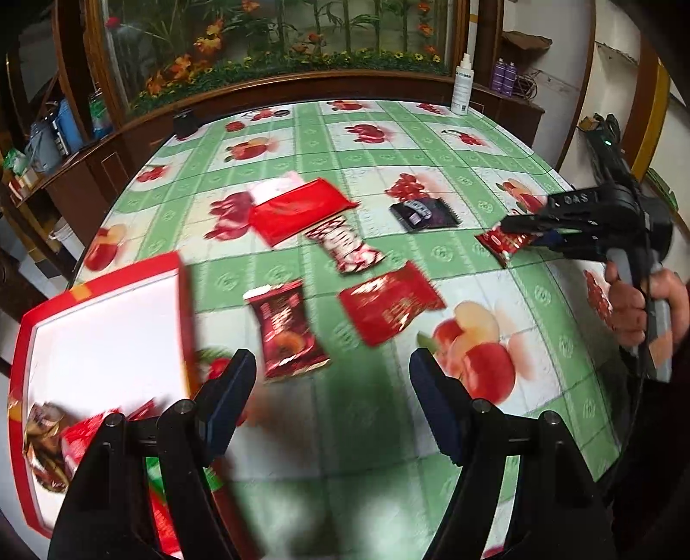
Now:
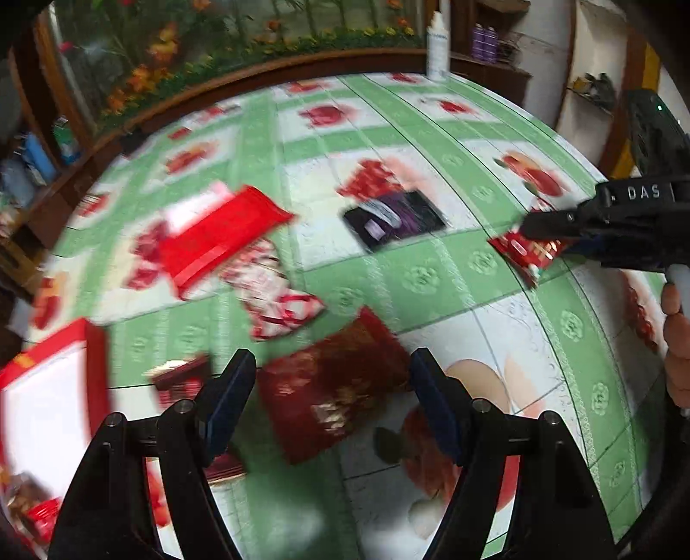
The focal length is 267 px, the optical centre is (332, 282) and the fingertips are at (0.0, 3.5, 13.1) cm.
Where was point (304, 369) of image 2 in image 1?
[374, 290]
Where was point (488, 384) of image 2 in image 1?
[484, 318]
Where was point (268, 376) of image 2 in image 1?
[348, 295]
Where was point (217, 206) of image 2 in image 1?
[297, 188]
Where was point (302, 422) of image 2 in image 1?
[375, 321]
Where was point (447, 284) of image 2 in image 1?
[458, 258]
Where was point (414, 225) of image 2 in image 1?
[439, 220]
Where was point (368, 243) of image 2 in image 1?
[410, 226]
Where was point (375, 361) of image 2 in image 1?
[417, 292]
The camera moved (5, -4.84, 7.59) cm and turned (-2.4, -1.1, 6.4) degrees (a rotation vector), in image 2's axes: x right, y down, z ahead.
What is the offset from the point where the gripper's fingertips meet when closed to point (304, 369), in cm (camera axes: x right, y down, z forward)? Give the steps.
In image 1: (374, 290)
Lens distortion: small
With the camera's turn undone = (374, 290) rotated by (2.4, 1.1, -6.4) degrees = (379, 274)
Parallax in y = 274 − 369 = -95 px
Pixels from centre = 274 − 282 = -8 px
Depth = (focal length × move down − pixels from centre × move ahead) ÷ parallax = (267 × (-4.84) − (-8) × 7.59) ÷ (-95) = (-1292.28 − (-60.72)) ÷ (-95) = -1231.56 ÷ (-95) = 13.0 cm
Right of the camera ≈ -1.4 cm
Down from the camera ≈ 4.4 cm
From the fingertips = (right, down, depth) − fingertips = (-1.4, 4.4, 13.0) − (0.0, 3.5, 13.1) = (-1.4, 0.9, -0.1) cm
Between the fingers? yes
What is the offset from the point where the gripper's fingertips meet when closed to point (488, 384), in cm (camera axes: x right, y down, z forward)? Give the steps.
In image 1: (484, 318)
Lens distortion: too large to triangulate
Depth by eye ≈ 11.7 cm
Right of the camera ≈ 8.3 cm
Down from the camera ≈ 5.5 cm
From the fingertips = (right, down, depth) − fingertips = (8.3, 5.5, 11.7) − (0.0, 3.5, 13.1) = (8.3, 2.0, -1.4) cm
Between the fingers? no
